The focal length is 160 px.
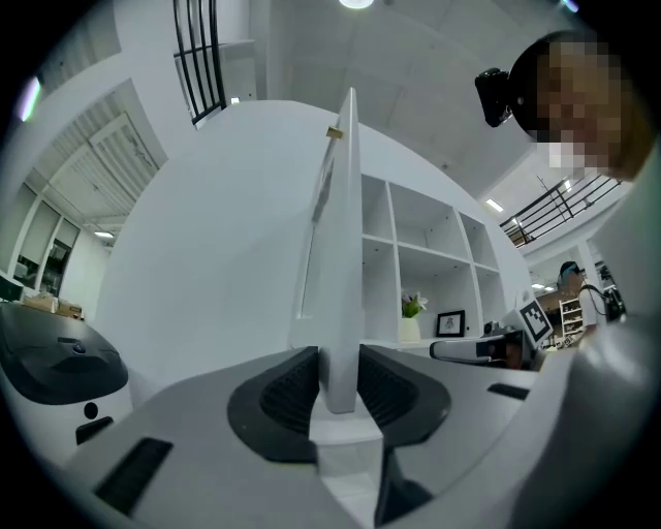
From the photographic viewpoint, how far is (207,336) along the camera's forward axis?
48.9 cm

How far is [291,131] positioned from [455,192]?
62.99 inches

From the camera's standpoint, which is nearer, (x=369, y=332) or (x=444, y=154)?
(x=369, y=332)

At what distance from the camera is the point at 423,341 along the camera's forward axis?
1.471 ft

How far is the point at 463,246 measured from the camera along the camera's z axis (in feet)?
1.938

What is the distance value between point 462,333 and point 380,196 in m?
0.679

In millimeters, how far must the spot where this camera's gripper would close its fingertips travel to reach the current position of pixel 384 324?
412

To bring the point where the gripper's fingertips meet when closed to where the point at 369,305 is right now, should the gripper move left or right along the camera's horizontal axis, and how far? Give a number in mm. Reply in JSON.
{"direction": "right", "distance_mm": 135}

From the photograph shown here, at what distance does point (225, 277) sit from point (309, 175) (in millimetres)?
728

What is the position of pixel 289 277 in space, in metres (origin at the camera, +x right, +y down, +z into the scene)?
(-0.183, 0.049, 0.636)

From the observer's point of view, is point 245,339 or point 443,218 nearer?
point 245,339

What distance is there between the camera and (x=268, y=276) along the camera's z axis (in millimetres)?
619

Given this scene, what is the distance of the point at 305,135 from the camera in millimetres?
1023

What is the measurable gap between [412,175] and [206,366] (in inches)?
69.95

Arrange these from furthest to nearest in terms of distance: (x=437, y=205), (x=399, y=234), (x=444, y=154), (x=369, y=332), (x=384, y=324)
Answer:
(x=444, y=154)
(x=399, y=234)
(x=437, y=205)
(x=369, y=332)
(x=384, y=324)

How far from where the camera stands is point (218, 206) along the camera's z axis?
683mm

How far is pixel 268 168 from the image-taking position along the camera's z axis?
0.822 metres

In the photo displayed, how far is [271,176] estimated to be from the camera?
80.5 cm

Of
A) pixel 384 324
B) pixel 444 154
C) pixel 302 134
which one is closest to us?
pixel 384 324

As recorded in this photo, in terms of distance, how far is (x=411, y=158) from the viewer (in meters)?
1.245

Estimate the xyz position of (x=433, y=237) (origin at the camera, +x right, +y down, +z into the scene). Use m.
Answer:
(0.570, -0.165, 0.798)

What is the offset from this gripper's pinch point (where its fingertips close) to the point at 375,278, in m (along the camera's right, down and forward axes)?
(0.153, -0.004, 0.478)

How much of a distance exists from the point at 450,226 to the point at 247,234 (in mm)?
996

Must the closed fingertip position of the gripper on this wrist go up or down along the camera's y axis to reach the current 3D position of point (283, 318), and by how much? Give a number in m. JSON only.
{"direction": "down", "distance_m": 0.154}

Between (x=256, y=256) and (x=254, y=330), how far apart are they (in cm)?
30.5

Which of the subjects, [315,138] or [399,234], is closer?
[399,234]

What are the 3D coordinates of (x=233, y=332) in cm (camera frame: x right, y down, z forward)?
(-38.8, 25.9, 52.0)
